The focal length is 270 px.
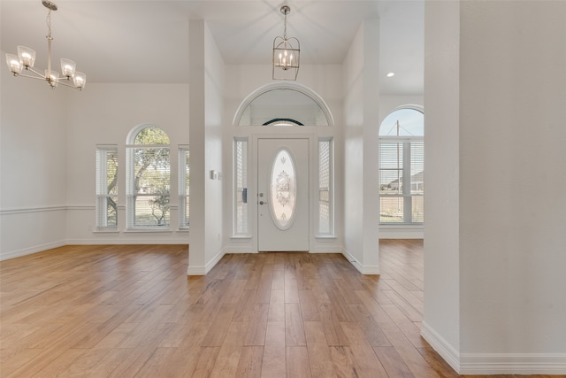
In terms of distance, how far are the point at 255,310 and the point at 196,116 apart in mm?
2437

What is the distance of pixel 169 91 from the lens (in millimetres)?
5516

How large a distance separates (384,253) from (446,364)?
319 cm

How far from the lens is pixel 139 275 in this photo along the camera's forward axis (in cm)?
349

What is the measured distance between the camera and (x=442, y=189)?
5.66 ft

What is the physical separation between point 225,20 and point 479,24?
116 inches

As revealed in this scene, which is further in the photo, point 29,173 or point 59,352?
point 29,173

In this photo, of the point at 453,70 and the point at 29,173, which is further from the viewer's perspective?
the point at 29,173

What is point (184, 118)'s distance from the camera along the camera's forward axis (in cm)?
552

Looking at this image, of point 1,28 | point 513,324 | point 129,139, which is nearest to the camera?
point 513,324

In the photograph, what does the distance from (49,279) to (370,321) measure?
3.81 meters

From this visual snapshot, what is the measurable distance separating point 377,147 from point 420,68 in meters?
2.59

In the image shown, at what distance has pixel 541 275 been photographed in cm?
155

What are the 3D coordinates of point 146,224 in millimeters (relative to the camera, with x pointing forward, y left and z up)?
(5695, 2910, -753)

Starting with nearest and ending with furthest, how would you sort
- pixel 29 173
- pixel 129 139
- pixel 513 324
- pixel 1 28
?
pixel 513 324, pixel 1 28, pixel 29 173, pixel 129 139

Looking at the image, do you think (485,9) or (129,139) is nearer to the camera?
(485,9)

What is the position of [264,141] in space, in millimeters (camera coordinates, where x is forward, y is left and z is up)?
(4789, 325, 855)

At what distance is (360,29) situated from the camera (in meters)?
3.59

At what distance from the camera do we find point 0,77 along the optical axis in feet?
13.9

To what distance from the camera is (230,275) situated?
11.2 feet

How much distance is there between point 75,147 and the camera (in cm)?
550

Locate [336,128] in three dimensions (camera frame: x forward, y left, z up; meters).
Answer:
(4.72, -0.94, 1.06)

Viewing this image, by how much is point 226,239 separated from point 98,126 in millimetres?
3664
